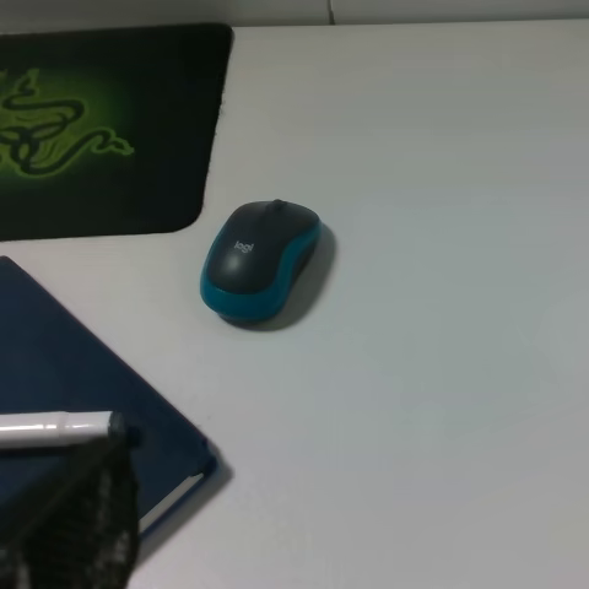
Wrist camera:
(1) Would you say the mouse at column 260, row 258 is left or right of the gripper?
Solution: Left
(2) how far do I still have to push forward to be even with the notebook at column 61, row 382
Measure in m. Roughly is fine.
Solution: Approx. 0.27 m
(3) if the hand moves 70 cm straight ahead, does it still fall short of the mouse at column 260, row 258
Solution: No
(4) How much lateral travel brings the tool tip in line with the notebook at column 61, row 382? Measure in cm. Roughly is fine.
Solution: Left by 19 cm
